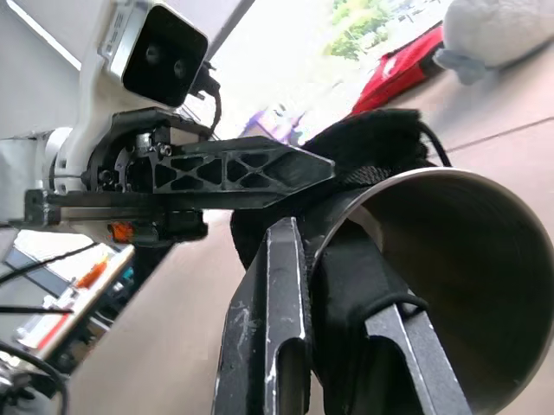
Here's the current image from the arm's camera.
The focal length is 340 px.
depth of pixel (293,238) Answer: about 74 millimetres
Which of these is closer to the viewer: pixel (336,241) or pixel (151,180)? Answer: pixel (336,241)
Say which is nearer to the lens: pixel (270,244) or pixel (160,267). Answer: pixel (270,244)
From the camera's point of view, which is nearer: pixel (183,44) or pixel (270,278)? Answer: pixel (270,278)
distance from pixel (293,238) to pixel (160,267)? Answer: about 627 millimetres
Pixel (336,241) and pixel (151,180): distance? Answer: about 106 millimetres
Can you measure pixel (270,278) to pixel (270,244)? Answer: about 11 millimetres
